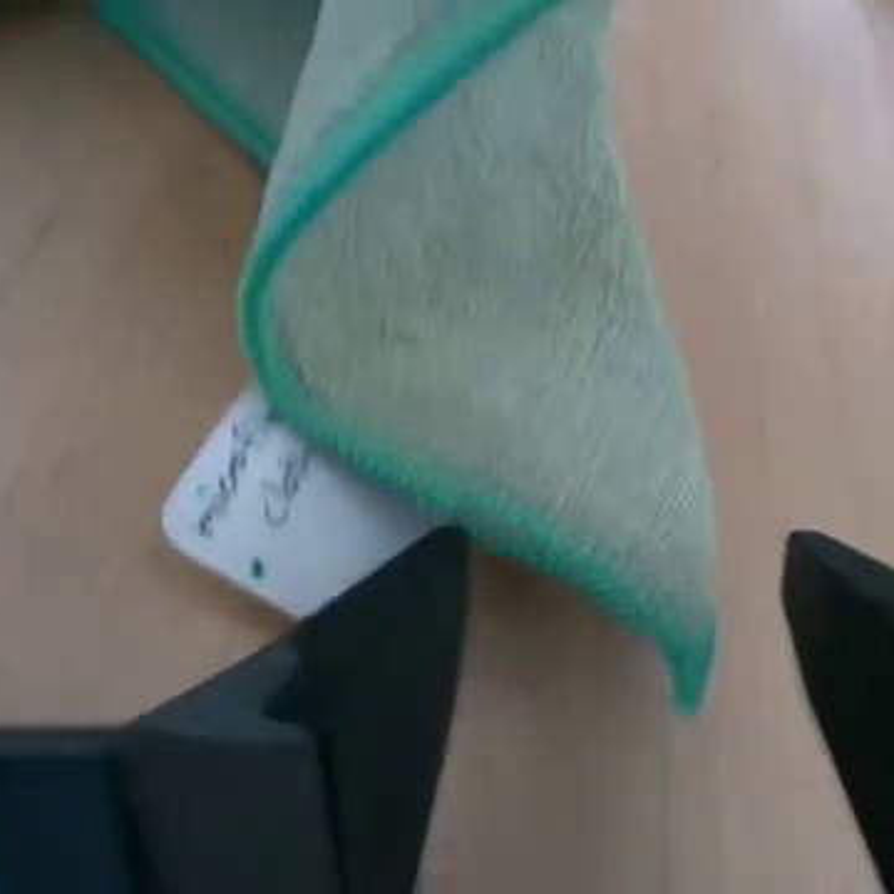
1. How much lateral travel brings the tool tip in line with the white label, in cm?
4.4 centimeters to the left
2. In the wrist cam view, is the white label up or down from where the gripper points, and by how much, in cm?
1.1 centimeters up
